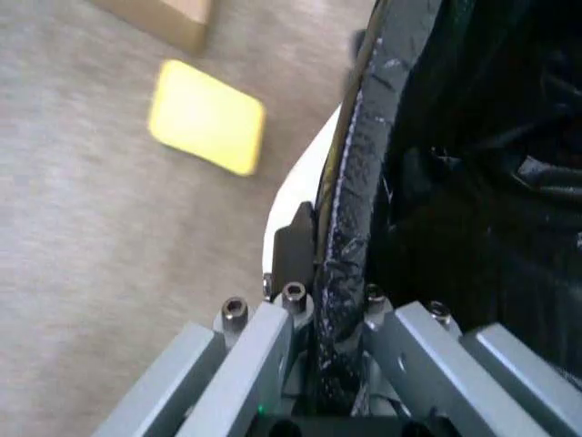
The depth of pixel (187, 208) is 0.332 m.
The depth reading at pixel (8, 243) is 0.271 m.
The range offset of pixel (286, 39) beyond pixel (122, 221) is 0.090 m.
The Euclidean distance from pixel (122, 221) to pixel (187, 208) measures 0.067 m.
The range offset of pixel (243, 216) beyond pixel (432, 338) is 0.282 m.
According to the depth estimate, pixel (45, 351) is 0.276 m from the camera.
